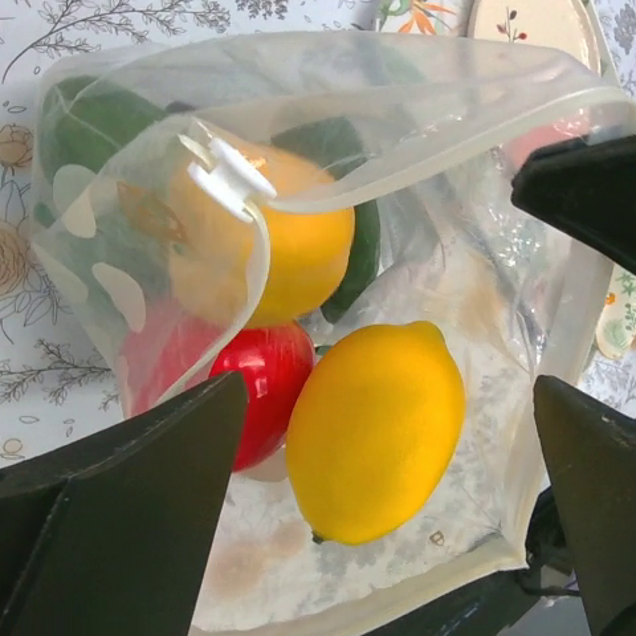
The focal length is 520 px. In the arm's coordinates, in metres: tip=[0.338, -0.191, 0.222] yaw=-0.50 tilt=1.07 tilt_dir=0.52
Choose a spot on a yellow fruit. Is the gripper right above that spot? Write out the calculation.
Yellow fruit: pixel (378, 418)
Going straight down, the gripper lands at: (271, 365)
Gap right in the picture ≈ 0.015 m
Gap up in the picture ≈ -0.015 m
Picture right, in the arm's axes = (cos(yaw), sin(yaw)) = (cos(-0.50), sin(-0.50)) = (0.878, -0.479)
Picture up, in the arm's axes = (-sin(yaw), cos(yaw)) = (0.479, 0.878)
Move = gap right · picture right + gap up · picture up = 0.015 · (0.878, -0.479) + (-0.015) · (0.479, 0.878) = (0.006, -0.020) m
New position = tip + move = (0.338, -0.191) + (0.006, -0.020) = (0.344, -0.211) m
Length of the move = √(0.006² + (-0.020)²) = 0.021 m
Lined up (within 0.02 m)? 0.021 ≥ 0.02, so no
